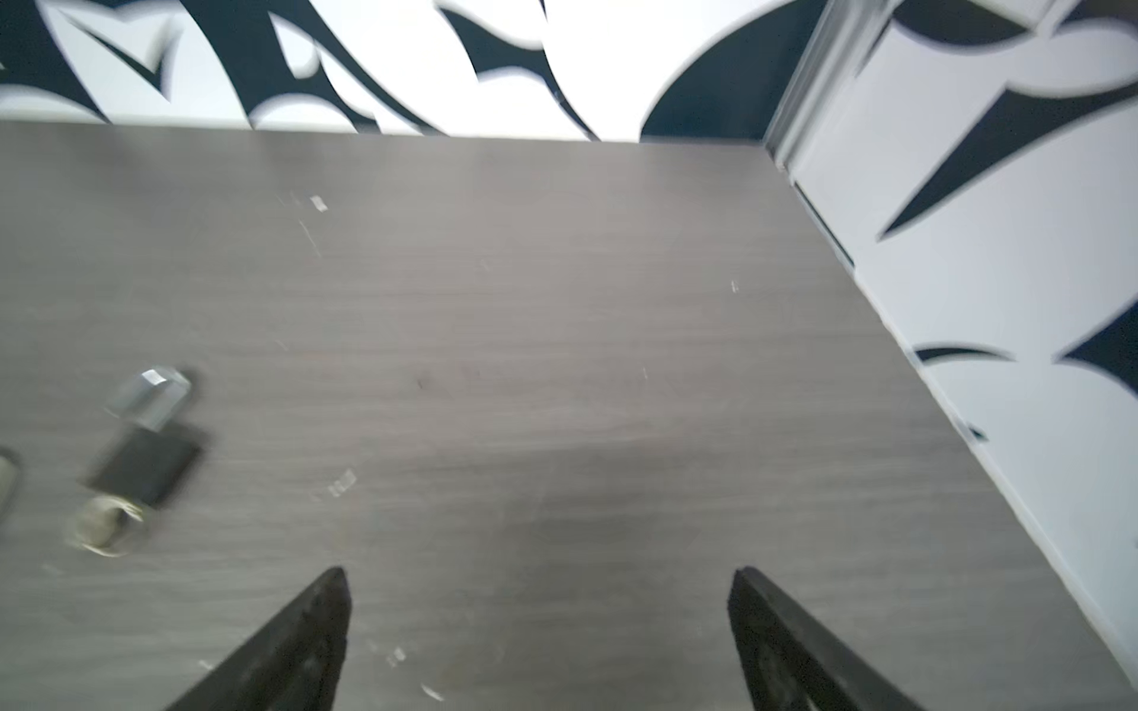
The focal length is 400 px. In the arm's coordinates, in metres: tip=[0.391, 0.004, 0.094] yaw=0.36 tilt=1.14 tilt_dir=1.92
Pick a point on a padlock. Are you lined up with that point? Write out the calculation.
Padlock: at (136, 477)
Where the gripper would land, going straight down: (534, 632)
Error right in the picture ≈ -0.175 m
Error up in the picture ≈ 0.052 m
Picture right, in the arm's axes = (cos(yaw), sin(yaw)) = (cos(0.36), sin(0.36)) = (0.936, 0.352)
Picture up, in the arm's axes = (-sin(yaw), cos(yaw)) = (-0.352, 0.936)
Move = error right × picture right + error up × picture up = -0.175 × (0.936, 0.352) + 0.052 × (-0.352, 0.936) = (-0.182, -0.013) m
Goal = tip + move = (0.391, 0.004) + (-0.182, -0.013) = (0.209, -0.009) m
Distance to move = √((-0.182)² + (-0.013)²) = 0.182 m
Lined up (within 0.02 m)? 0.182 ≥ 0.02, so no
